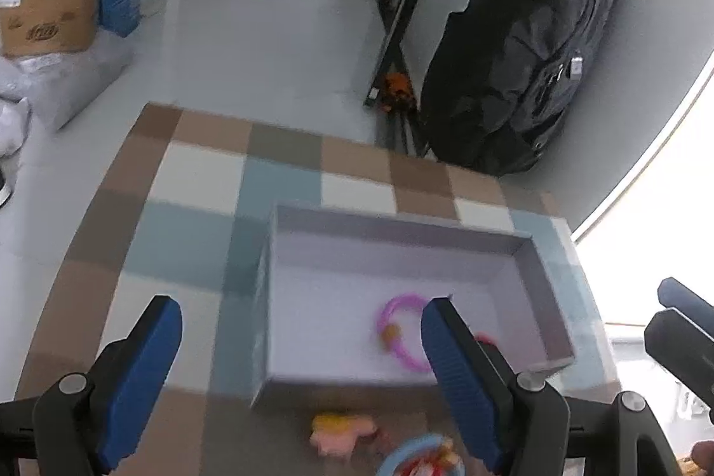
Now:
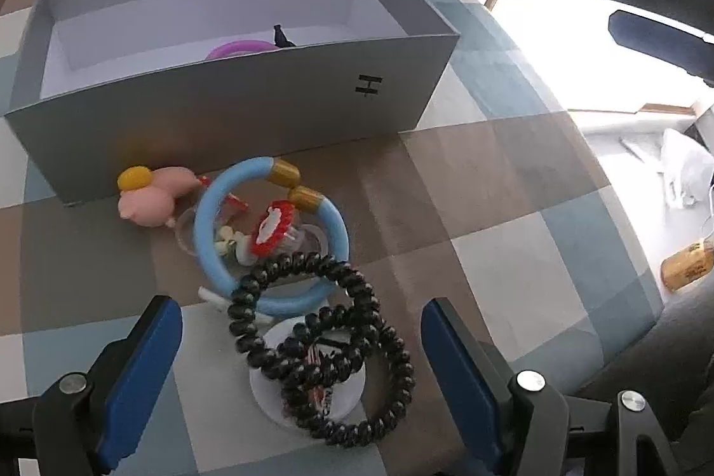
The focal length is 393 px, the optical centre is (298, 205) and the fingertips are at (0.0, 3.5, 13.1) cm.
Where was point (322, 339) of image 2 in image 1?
out of view
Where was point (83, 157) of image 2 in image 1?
[294, 401]
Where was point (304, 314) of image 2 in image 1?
out of view
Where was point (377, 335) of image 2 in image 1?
out of view
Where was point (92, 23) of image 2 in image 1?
[299, 239]
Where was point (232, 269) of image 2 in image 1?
out of view
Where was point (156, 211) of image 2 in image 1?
[344, 449]
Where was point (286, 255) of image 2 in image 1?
out of view
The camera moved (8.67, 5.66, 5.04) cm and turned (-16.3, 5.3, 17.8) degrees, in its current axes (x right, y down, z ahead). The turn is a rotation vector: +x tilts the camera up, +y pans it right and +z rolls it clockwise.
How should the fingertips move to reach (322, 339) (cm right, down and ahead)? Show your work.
Match in image 1: out of view, so can't triangulate
Depth ≈ 13.3 cm
Right of the camera ≈ 0.8 cm
Down from the camera ≈ 4.7 cm
Offset = (right, down, depth) - fingertips = (0.8, 4.7, 13.3) - (0.0, 3.5, 13.1) = (0.8, 1.2, 0.2) cm
Would closing now pinch that exact spot? maybe
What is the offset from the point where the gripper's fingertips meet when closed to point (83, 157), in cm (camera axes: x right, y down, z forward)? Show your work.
Match in image 1: (294, 401)
Lens distortion: too large to triangulate
Depth ≈ 13.2 cm
Right of the camera ≈ -8.2 cm
Down from the camera ≈ -1.8 cm
Offset = (right, down, depth) - fingertips = (-8.2, -1.8, 13.2) - (0.0, 3.5, 13.1) = (-8.2, -5.3, 0.1) cm
Would closing now pinch that exact spot? no
